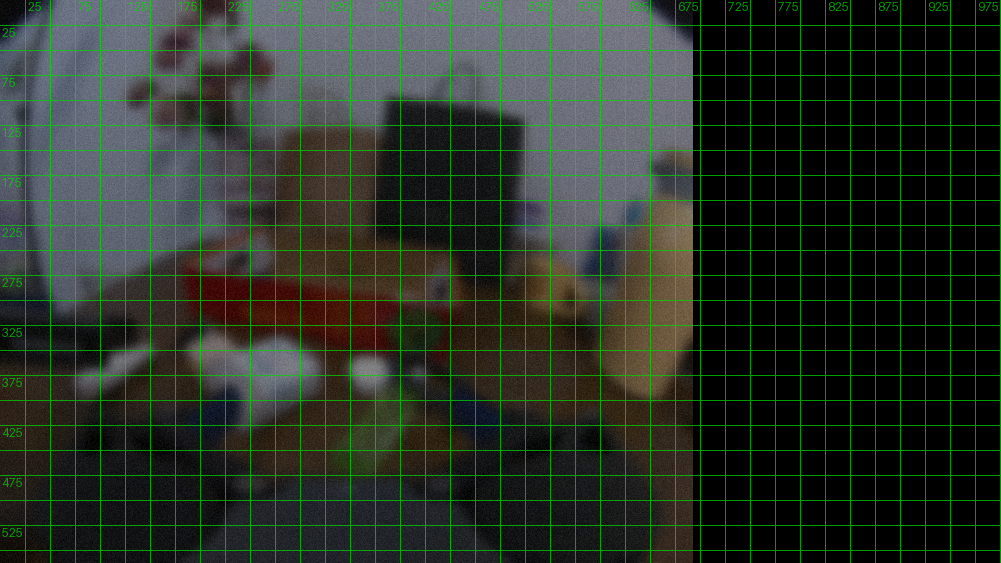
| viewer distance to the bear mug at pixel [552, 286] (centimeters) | 46.3 |
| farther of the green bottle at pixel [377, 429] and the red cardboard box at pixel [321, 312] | red cardboard box |
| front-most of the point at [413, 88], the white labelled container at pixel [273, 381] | white labelled container at pixel [273, 381] |
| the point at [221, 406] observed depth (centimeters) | 11.1 |
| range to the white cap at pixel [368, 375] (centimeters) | 29.5 |
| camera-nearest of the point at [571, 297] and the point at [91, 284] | point at [571, 297] |
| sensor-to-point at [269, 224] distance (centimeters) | 68.4 |
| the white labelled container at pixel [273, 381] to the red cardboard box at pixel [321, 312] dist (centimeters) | 12.3 |
